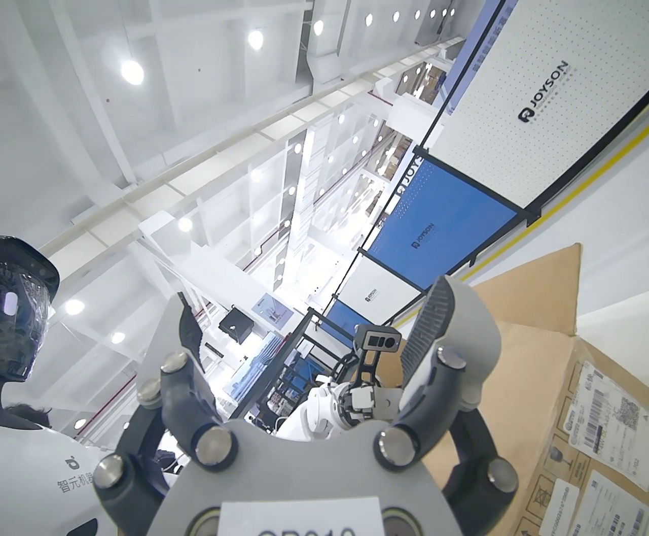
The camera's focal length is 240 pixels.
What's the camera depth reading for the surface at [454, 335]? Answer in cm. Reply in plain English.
From where the picture was taken, the surface at [454, 335] is about 7.8cm away.
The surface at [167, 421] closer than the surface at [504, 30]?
yes
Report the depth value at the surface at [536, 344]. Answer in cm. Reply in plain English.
The scene depth at the surface at [536, 344] is 27.5cm.
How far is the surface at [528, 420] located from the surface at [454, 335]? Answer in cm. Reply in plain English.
The distance from the surface at [528, 420] to the surface at [454, 335] is 25.2cm.
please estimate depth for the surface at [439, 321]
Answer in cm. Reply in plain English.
Looking through the camera, the surface at [439, 321] is about 8.6cm away.
